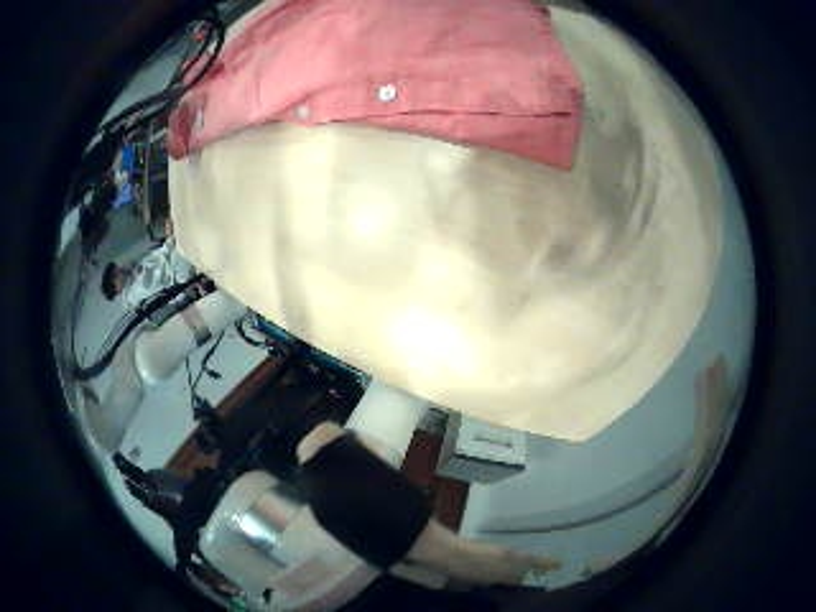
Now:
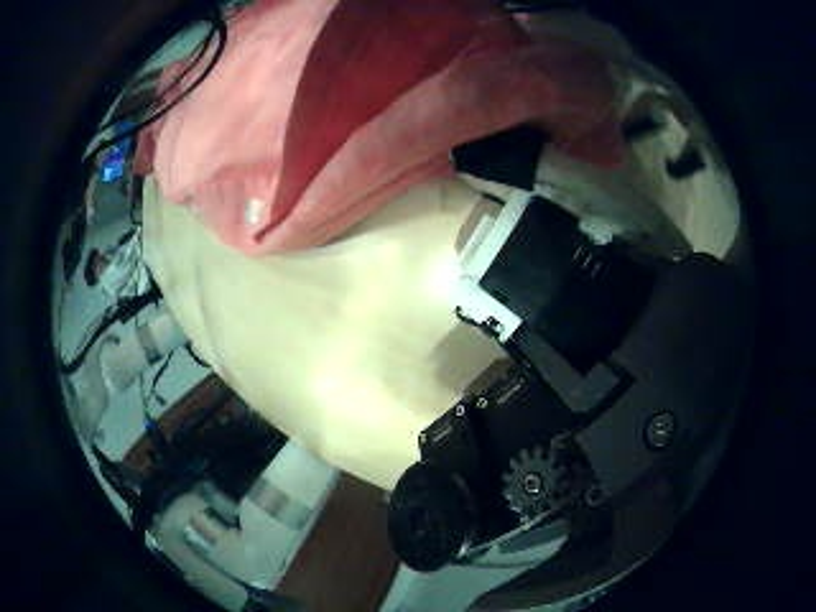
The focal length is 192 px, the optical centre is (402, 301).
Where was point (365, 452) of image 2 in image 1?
[477, 352]
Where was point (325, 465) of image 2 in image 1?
[413, 403]
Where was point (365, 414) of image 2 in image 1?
[493, 281]
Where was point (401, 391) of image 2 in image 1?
[532, 235]
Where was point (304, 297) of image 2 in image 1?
[447, 161]
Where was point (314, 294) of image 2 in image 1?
[458, 156]
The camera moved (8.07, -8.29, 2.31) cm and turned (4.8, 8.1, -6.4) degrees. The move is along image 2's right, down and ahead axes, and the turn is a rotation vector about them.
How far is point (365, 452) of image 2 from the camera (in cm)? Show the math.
Same point in image 1: (477, 352)
Lens distortion: too large to triangulate
Estimated depth: about 16.5 cm
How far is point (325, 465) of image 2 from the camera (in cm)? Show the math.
Same point in image 1: (413, 403)
Lens distortion: too large to triangulate
Estimated depth: about 22.4 cm
